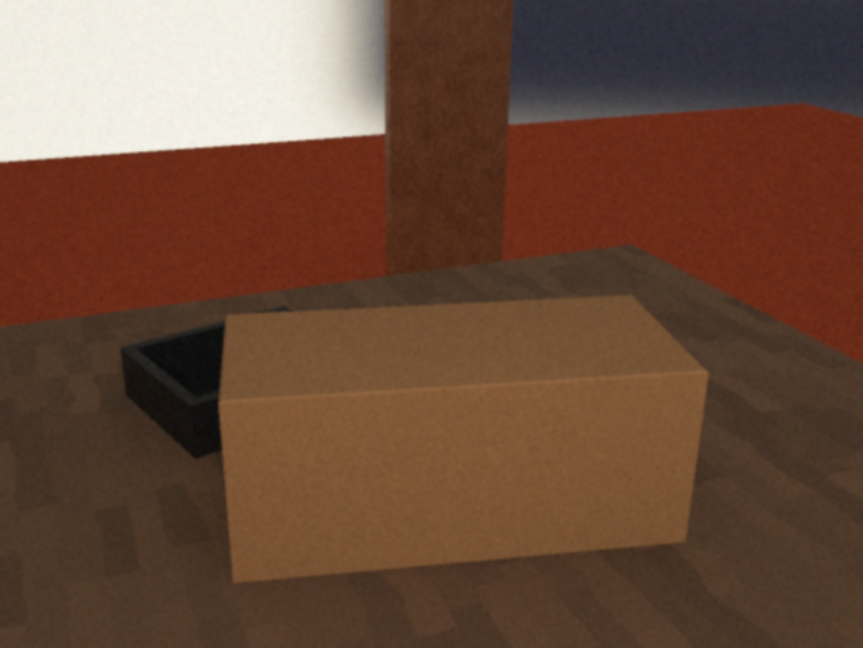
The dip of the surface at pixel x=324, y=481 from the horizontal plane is 90 degrees.
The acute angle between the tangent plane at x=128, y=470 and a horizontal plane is 0 degrees.
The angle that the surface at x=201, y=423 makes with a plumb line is 0 degrees.
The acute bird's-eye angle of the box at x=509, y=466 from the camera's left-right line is 9 degrees.
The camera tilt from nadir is 67 degrees.
